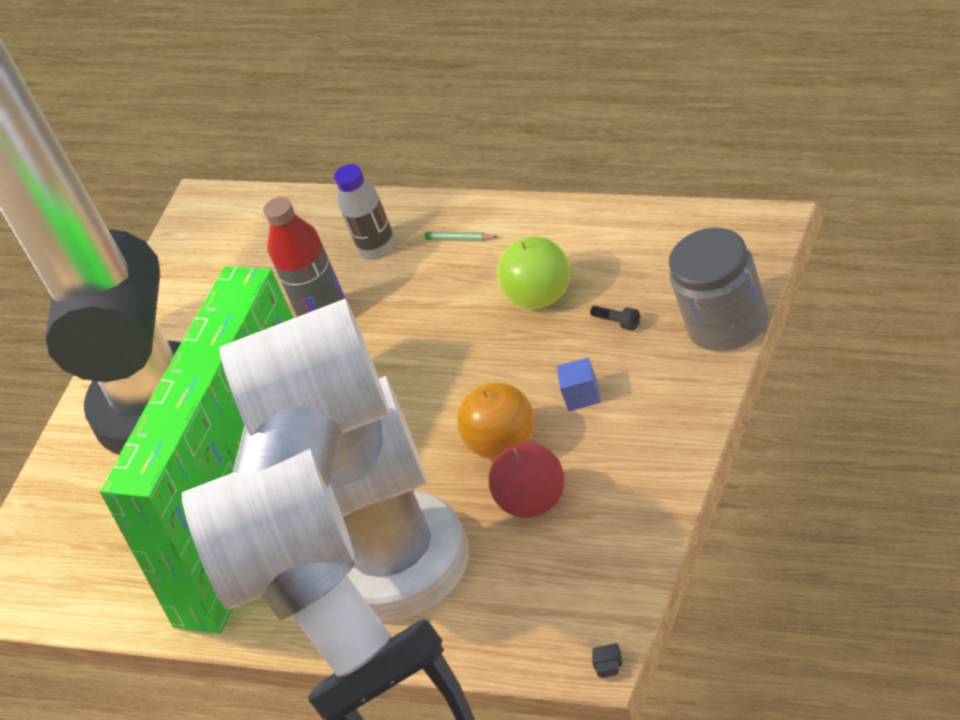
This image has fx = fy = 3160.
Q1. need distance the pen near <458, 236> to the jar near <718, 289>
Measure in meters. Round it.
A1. Best guess: 0.4 m.

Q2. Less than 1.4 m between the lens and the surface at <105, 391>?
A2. No.

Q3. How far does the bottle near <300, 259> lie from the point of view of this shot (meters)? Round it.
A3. That's 3.3 m.

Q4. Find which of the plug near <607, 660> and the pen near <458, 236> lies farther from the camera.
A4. Looks like the pen.

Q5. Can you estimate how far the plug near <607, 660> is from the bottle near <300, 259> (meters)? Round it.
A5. Roughly 0.6 m in a straight line.

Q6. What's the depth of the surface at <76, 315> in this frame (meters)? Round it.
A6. Depth: 3.2 m.

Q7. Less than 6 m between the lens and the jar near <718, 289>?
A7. Yes.

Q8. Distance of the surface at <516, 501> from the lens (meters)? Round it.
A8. Roughly 3.0 m.

